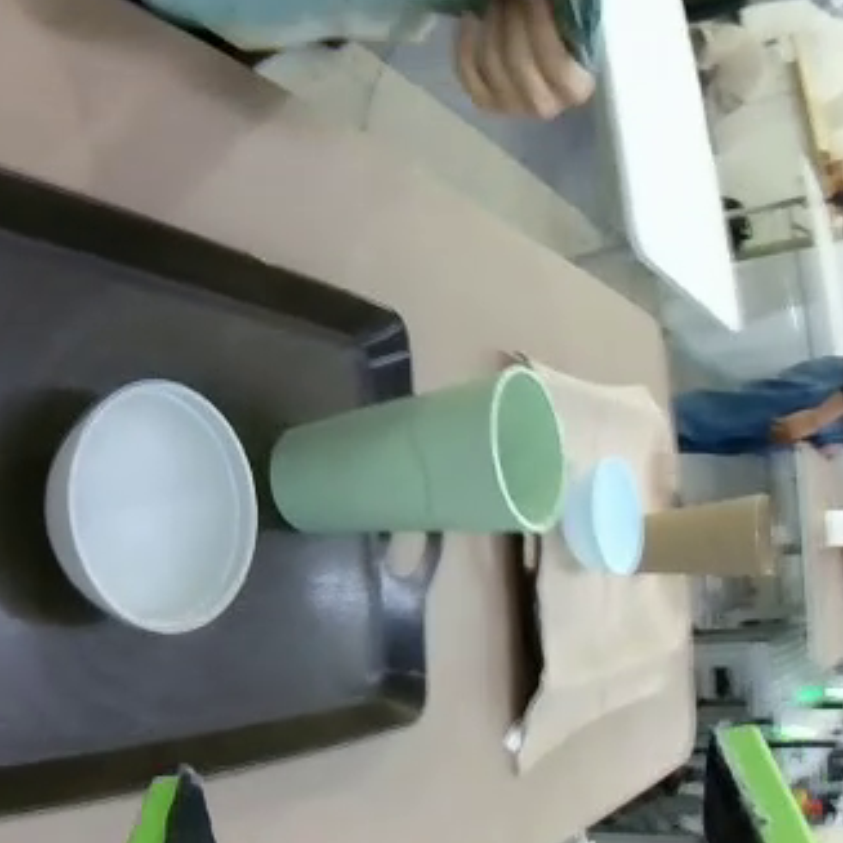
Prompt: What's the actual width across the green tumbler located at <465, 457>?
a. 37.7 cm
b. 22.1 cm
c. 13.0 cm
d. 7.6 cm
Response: d

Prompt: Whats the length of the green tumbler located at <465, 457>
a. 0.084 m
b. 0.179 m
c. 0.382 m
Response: b

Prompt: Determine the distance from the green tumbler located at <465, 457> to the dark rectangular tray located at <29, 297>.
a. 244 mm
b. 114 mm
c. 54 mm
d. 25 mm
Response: a

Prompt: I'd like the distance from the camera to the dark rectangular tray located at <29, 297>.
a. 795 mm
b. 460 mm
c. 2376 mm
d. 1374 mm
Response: b

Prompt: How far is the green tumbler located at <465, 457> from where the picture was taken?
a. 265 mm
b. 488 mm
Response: b

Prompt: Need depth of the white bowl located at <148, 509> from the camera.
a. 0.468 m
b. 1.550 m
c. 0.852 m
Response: a

